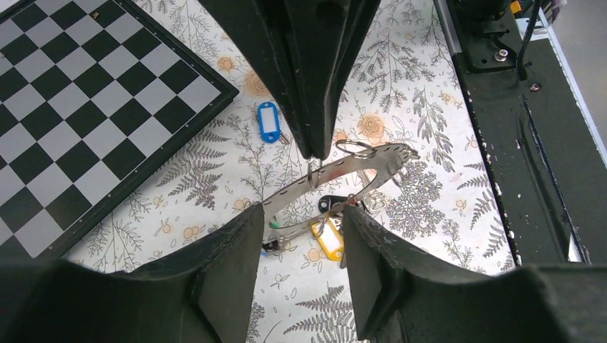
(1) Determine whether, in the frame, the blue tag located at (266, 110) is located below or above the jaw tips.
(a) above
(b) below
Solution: a
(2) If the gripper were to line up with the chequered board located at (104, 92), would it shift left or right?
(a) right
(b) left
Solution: b
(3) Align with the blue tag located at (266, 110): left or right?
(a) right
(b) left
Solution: b
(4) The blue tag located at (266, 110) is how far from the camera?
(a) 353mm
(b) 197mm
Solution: a
